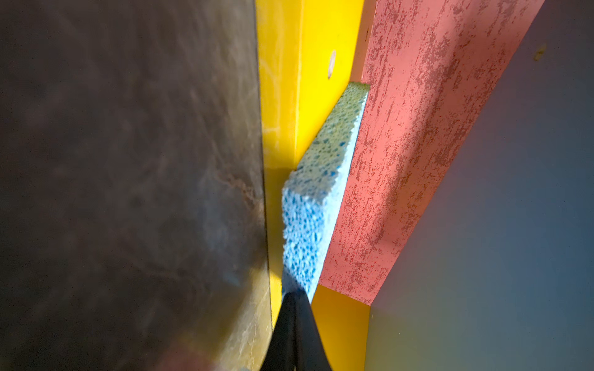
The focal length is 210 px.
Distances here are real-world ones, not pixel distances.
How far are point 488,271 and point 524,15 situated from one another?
339mm

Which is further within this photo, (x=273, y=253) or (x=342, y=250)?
(x=342, y=250)

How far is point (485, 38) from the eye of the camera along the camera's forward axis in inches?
11.81

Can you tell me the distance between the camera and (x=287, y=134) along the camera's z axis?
0.066 metres

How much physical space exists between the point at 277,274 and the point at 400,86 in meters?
0.378

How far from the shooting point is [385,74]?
0.368 meters

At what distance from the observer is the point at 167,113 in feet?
0.114

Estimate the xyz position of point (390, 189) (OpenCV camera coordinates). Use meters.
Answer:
(0.210, 0.008, 0.478)

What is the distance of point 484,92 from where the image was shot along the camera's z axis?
33.1 centimetres

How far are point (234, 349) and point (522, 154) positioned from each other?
203mm

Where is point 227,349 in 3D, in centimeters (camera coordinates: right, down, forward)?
(-2.9, 6.3, 8.7)

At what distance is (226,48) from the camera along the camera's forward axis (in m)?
0.044

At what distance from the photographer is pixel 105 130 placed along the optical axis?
27mm

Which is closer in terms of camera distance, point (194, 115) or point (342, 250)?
point (194, 115)

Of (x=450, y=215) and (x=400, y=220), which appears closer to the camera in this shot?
(x=450, y=215)

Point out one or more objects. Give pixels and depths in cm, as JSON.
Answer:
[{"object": "blue sponge", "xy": [309, 225], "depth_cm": 6.9}]

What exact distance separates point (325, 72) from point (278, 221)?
5.8 centimetres

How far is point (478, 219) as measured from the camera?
168 mm
